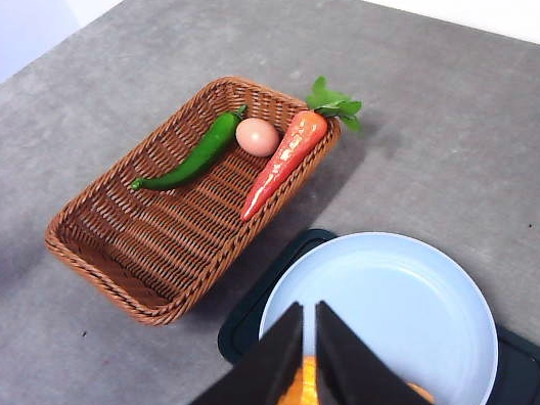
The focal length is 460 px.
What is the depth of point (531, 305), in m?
0.42
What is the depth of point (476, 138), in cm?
54.7
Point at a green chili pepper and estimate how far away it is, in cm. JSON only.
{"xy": [220, 134], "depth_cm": 55.4}
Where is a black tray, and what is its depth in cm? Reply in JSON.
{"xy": [527, 384], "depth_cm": 37.7}
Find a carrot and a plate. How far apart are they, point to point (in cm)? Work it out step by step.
Carrot: pixel (309, 126), depth ≈ 48.3 cm
Plate: pixel (402, 295), depth ≈ 43.5 cm
Offset across the image ≈ 18.9 cm
Depth offset = 48.3 - 43.5 = 4.8 cm
Distance = √(offset across the image² + depth offset²) = √(18.9² + 4.8²) = 19.5 cm
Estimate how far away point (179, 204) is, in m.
0.54
